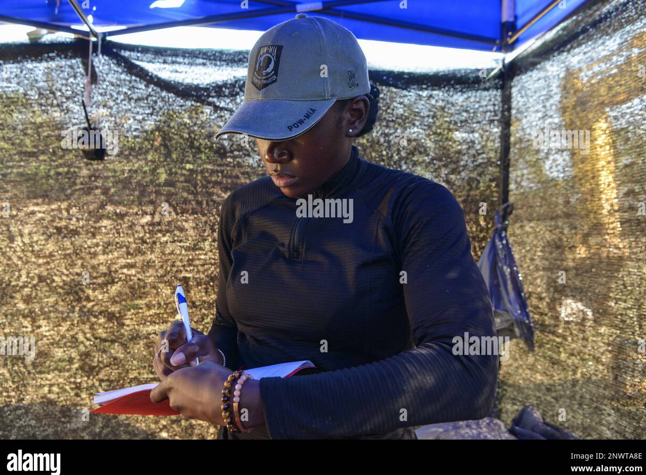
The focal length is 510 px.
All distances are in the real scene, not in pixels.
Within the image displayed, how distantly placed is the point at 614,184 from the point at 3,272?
3999 millimetres

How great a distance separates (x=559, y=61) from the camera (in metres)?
3.58

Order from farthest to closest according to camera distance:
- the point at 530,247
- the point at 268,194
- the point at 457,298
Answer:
the point at 530,247 > the point at 268,194 > the point at 457,298

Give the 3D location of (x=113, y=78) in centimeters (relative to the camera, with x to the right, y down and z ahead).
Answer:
(-150, -114, 366)

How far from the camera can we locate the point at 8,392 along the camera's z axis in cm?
350

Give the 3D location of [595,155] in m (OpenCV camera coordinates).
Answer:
(1.74, -0.53, 3.25)

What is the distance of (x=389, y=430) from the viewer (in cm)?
105

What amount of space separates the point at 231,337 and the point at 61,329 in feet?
8.13

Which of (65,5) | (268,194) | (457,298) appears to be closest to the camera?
(457,298)

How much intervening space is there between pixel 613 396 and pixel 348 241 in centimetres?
261

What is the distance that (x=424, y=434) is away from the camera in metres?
3.60

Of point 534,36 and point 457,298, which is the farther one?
point 534,36

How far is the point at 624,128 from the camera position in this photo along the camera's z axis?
9.95 ft

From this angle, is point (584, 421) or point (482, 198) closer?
point (584, 421)

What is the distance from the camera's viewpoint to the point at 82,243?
11.7 feet

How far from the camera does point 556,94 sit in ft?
11.9

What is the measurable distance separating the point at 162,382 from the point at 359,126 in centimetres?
82

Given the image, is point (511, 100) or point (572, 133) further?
point (511, 100)

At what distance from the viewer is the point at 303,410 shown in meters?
0.98

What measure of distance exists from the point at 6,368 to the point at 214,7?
283 cm

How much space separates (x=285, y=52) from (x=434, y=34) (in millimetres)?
2853

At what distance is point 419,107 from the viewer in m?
4.10

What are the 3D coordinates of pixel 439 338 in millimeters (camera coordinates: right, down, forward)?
(242, 210, 1059)
